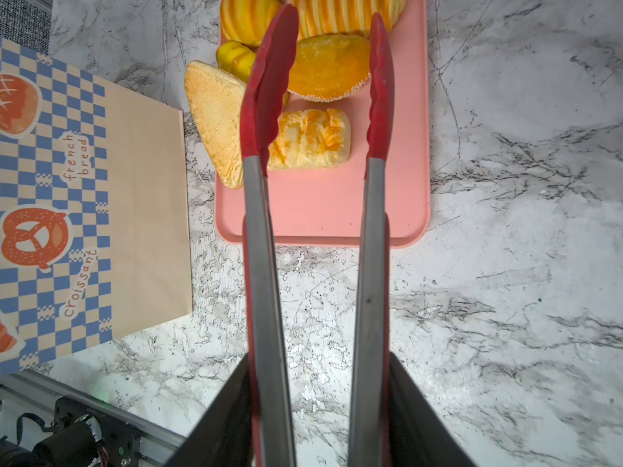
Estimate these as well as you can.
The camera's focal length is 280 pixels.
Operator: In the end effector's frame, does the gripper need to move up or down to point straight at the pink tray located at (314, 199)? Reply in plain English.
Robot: For pointing at the pink tray located at (314, 199), the required vertical shift in gripper coordinates is down.
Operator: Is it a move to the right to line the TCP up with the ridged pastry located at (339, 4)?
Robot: yes
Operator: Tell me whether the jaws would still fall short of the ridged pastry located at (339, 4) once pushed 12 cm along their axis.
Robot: yes
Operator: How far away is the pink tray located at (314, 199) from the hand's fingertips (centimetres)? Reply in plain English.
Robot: Measured from the fingertips, the pink tray is 24.3 cm away.
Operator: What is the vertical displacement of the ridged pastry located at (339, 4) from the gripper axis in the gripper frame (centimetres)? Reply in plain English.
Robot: In the gripper frame, the vertical correction needed to align with the ridged pastry located at (339, 4) is 13.7 cm up.
